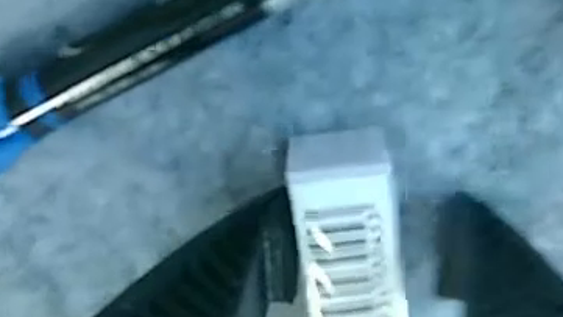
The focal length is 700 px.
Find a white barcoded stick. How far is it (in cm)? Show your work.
Pixel: (339, 302)
Edge pixels: (306, 301), (402, 287)
Size in the image = √((402 - 306)² + (301 - 287)²) = 97 px
True size ≈ 1.5 cm
Depth = focal length × true size / size in the image = 700 × 1.5 / 97 = 10.8 cm
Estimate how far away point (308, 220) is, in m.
0.105
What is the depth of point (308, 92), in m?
0.111
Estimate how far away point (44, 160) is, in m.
0.113
